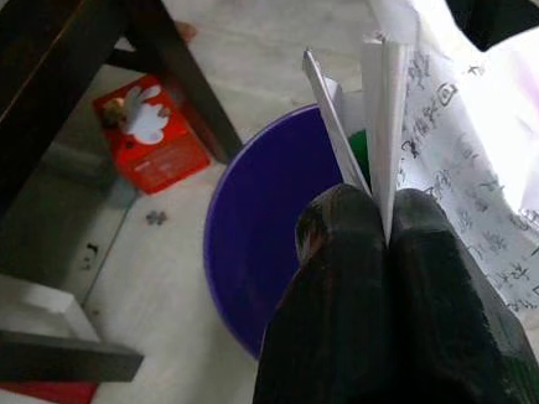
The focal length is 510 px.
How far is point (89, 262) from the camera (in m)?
0.775
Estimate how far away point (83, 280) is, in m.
0.766
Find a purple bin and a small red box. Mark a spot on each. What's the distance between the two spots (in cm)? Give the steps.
Purple bin: at (253, 276), depth ≈ 53.3 cm
Small red box: at (156, 151), depth ≈ 72.7 cm
Gap across the image ≈ 22.3 cm
Depth gap = 72.7 - 53.3 = 19.4 cm
Distance = √(gap across the image² + depth gap²) = √(22.3² + 19.4²) = 29.6 cm
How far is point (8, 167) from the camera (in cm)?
39.1
